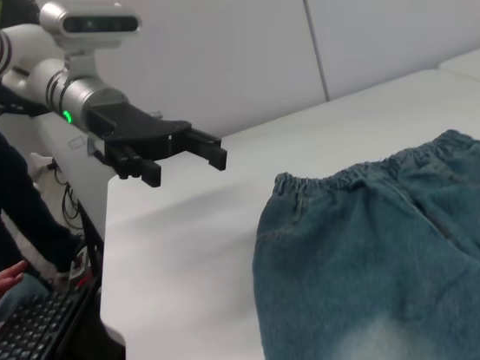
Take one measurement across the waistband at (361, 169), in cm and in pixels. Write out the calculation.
Physical size ≈ 22.1 cm
Edge pixels: (273, 192), (475, 140)
Size in pixels = sqrt((475 - 273)^2 + (192 - 140)^2) = 209 px
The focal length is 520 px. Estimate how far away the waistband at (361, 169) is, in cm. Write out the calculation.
Depth = focal length * physical size / size in pixels = 520 * 22.1 / 209 = 55.0 cm
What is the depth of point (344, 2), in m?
0.842
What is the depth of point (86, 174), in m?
1.459
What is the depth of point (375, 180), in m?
0.547
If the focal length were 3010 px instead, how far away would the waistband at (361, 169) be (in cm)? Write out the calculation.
Depth = focal length * physical size / size in pixels = 3010 * 22.1 / 209 = 318.3 cm
